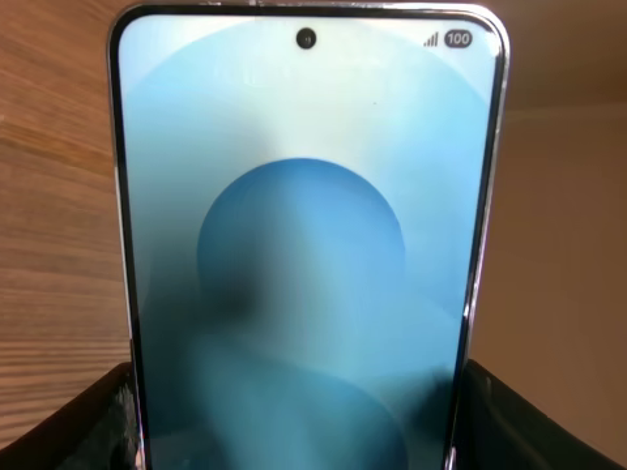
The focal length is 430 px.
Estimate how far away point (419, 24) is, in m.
0.074
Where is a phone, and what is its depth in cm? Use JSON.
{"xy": [306, 112], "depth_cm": 7.6}
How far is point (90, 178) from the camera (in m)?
0.303
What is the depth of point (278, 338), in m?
0.086
